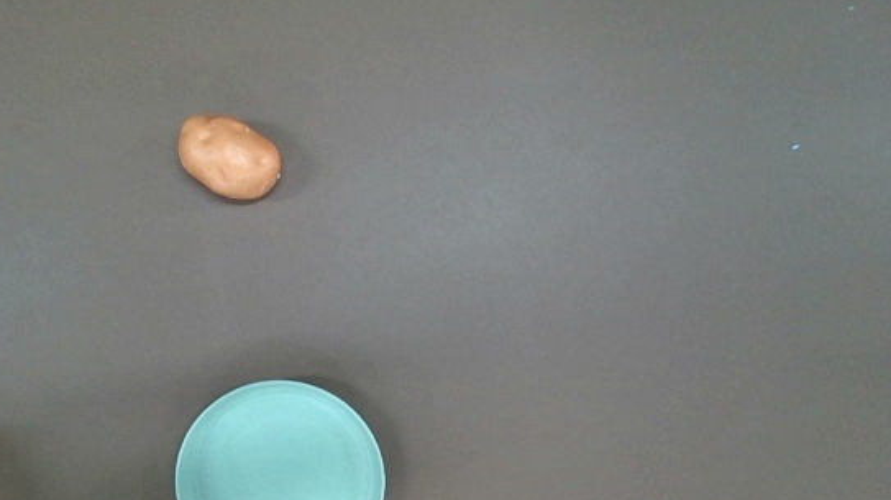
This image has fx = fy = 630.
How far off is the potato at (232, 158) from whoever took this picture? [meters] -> Its depth is about 0.543 m.
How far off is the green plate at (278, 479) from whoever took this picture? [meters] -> Its depth is about 0.619 m.
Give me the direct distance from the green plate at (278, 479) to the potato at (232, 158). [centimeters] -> Just about 30.4 cm.
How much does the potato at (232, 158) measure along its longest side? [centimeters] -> Somewhere around 9.3 cm.
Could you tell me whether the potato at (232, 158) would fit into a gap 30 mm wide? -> no
